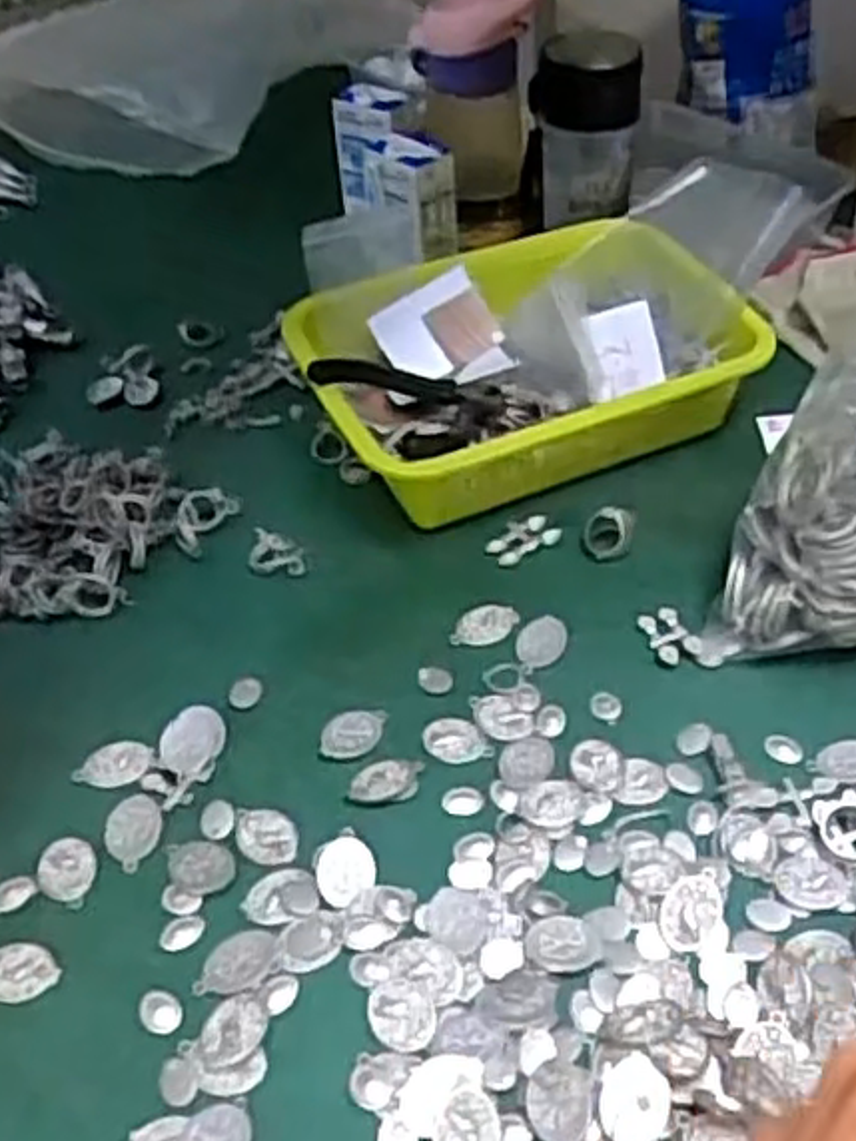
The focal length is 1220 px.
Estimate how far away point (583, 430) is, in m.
0.734
